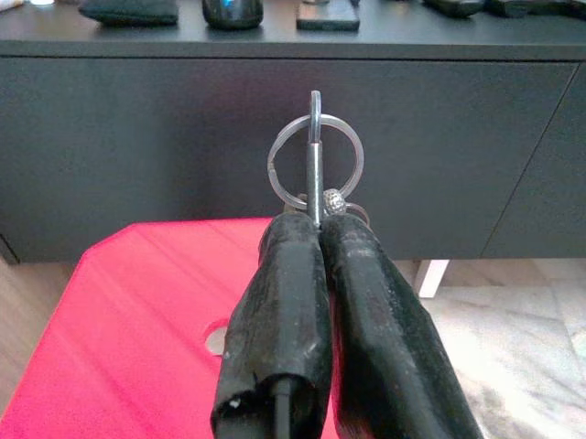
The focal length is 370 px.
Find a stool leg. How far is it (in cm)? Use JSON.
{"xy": [432, 269], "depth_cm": 77.8}
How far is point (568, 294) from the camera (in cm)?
84.7
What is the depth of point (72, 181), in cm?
49.2
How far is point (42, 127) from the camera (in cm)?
44.2
